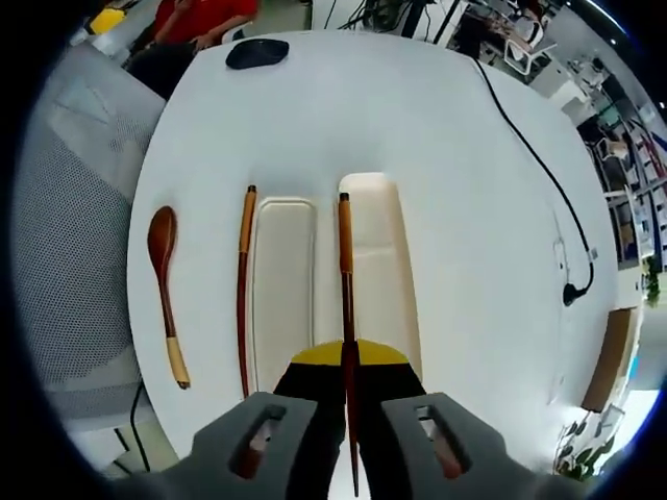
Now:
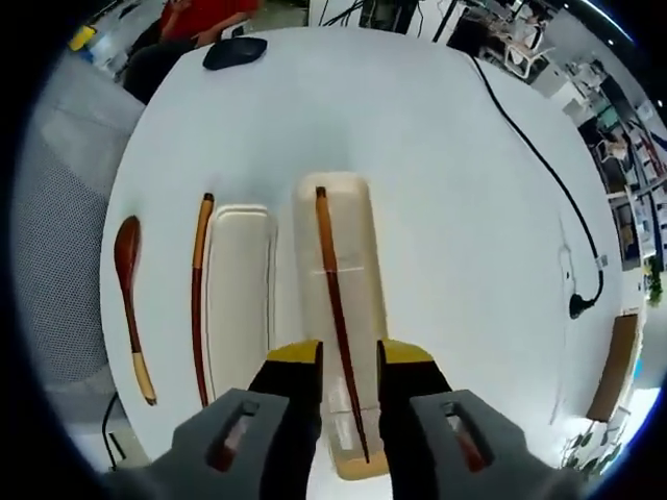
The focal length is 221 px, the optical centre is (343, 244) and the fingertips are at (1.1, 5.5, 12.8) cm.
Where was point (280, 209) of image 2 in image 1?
[322, 202]
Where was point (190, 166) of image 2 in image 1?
[225, 159]
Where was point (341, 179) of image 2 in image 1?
[370, 180]
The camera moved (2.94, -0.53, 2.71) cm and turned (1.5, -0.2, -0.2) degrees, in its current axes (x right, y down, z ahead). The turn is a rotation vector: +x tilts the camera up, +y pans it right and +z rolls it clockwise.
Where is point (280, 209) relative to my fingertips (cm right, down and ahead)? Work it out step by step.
In image 1: (322, 202)
Lens distortion: small
Without the rotation = (322, 202) rotated by (-1.5, 0.2, 0.2) degrees = (323, 208)
Parallax in x = 323 - 280 = 43 px
Pixels from centre = 323 - 343 = -20 px
Depth = (focal length × move right - pixels from centre × move ahead) / parallax = (221 × 2.94 - (-20) × 2.71) / 43 = (649.74 - (-54.2)) / 43 = 703.94 / 43 = 16.4 cm
Right of the camera ≈ -4.9 cm
Down from the camera ≈ -2.7 cm
Offset = (right, down, depth) - fingertips = (-4.9, -2.7, 16.4) - (1.1, 5.5, 12.8) = (-6.0, -8.2, 3.6) cm
Is that point where the fingertips would close? no
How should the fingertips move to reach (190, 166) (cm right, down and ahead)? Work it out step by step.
In image 1: (225, 159)
Lens distortion: too large to triangulate
Depth ≈ 16.5 cm
Right of the camera ≈ -14.8 cm
Down from the camera ≈ -7.6 cm
Offset = (right, down, depth) - fingertips = (-14.8, -7.6, 16.5) - (1.1, 5.5, 12.8) = (-15.9, -13.1, 3.7) cm
Is that point where the fingertips would close? no
